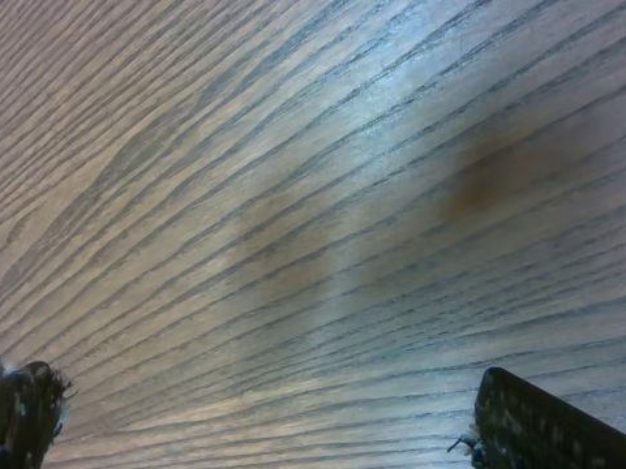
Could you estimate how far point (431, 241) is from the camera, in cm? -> Depth: 14.7 cm.
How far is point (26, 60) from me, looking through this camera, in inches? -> Close to 6.9 in.
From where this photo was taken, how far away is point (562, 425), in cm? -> Roughly 7.4 cm.
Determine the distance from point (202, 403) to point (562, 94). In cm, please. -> About 18.4 cm.
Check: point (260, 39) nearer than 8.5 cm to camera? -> No
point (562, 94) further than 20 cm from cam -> No
